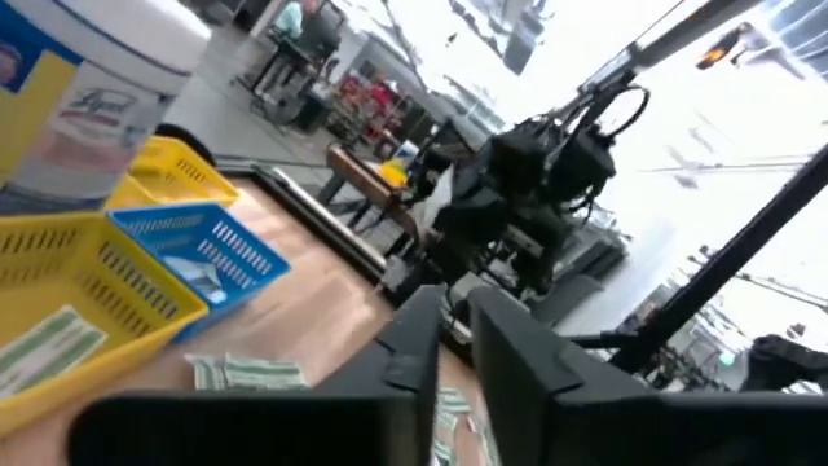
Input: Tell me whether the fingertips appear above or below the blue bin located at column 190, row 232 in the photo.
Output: below
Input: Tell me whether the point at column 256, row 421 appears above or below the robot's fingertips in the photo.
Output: below
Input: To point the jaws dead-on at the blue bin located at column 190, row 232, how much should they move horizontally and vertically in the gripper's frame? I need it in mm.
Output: left: 250 mm, down: 90 mm
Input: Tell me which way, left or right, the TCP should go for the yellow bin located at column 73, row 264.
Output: left
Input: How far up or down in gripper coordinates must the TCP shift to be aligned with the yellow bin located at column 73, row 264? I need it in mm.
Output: down: 69 mm
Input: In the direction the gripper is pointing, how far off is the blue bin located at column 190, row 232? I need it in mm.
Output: 319 mm
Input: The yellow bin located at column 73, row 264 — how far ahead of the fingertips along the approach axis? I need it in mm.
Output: 184 mm
